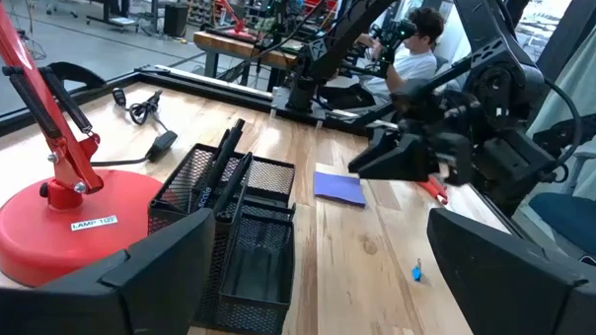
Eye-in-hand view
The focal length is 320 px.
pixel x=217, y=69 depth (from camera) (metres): 1.777
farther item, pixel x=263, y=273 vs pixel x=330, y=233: pixel x=330, y=233
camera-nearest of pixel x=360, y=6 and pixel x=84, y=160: pixel x=84, y=160
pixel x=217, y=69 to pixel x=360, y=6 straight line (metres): 1.330
